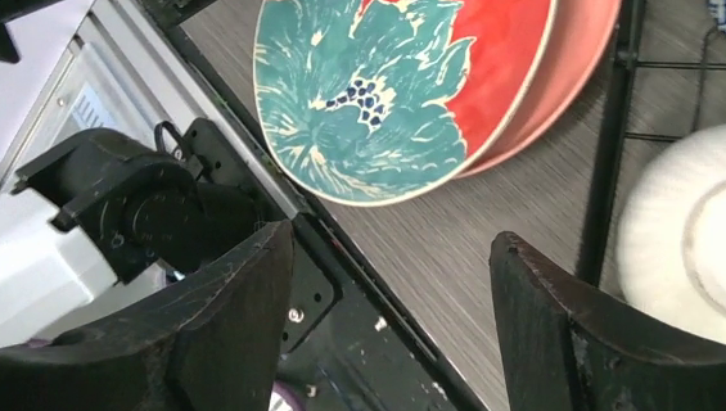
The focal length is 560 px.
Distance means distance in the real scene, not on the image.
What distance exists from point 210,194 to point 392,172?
0.424 feet

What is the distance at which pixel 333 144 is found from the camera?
347 millimetres

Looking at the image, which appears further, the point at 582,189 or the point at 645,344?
the point at 582,189

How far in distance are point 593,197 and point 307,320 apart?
0.224 m

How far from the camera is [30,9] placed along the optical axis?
24.5 cm

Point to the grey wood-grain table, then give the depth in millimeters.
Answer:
[456,230], 348 millimeters

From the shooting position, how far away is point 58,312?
310 mm

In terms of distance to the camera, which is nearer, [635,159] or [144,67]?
[635,159]

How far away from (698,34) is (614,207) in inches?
4.01

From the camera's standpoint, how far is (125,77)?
538 mm

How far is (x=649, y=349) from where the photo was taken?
6.9cm

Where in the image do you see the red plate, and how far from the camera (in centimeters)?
(405, 37), 32.5 centimeters

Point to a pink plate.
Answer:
(589, 12)

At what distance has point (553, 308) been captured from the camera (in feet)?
0.293

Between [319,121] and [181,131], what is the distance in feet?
0.608

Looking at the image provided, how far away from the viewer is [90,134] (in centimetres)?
33.8

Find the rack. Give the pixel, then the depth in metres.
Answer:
(631,63), 0.244 metres

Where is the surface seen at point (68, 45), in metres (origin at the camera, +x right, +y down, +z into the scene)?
(-0.305, -0.167, 0.588)

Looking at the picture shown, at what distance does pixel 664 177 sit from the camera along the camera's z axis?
0.747 feet

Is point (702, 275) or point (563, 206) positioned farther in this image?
point (563, 206)

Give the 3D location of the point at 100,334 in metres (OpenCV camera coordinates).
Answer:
(-0.036, 0.018, 0.080)
